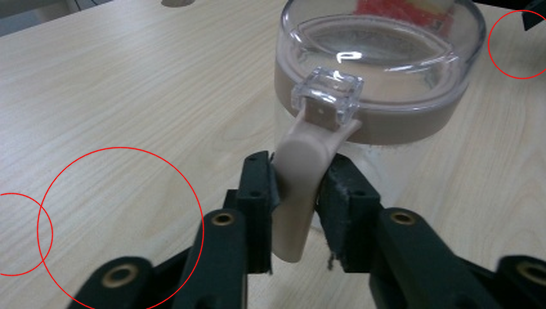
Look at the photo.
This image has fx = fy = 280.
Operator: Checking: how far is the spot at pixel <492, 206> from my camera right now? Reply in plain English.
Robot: The photo places the spot at pixel <492, 206> at a depth of 17.6 cm.
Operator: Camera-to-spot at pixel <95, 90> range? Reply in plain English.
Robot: The camera is separated from the spot at pixel <95, 90> by 25.4 cm.
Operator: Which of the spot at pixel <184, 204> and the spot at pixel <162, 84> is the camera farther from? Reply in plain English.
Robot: As for the spot at pixel <184, 204> and the spot at pixel <162, 84>, the farther away is the spot at pixel <162, 84>.
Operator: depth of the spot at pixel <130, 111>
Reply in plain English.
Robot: Seen from the camera, the spot at pixel <130, 111> lies at a depth of 23.5 cm.
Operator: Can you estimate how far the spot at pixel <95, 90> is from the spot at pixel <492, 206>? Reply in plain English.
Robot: The real-world distance between the spot at pixel <492, 206> and the spot at pixel <95, 90> is approximately 32.5 cm.
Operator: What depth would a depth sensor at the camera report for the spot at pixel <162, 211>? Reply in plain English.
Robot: The distance between the lens and the spot at pixel <162, 211> is 17.2 cm.
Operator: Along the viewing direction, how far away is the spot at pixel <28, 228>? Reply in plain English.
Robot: The camera is separated from the spot at pixel <28, 228> by 16.2 cm.
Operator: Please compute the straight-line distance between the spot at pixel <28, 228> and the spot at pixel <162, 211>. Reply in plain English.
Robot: The distance of the spot at pixel <28, 228> from the spot at pixel <162, 211> is about 7.6 cm.
